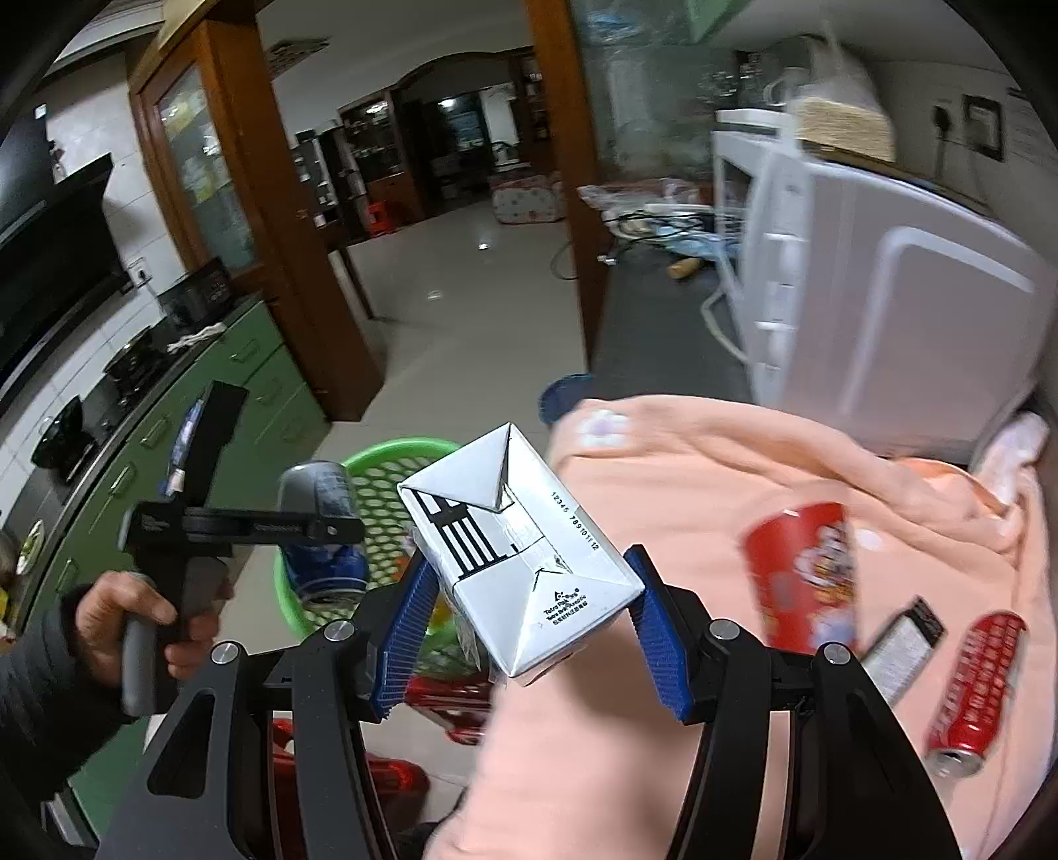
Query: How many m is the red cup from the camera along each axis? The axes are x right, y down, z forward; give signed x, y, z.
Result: (0.150, 0.069, 0.179)
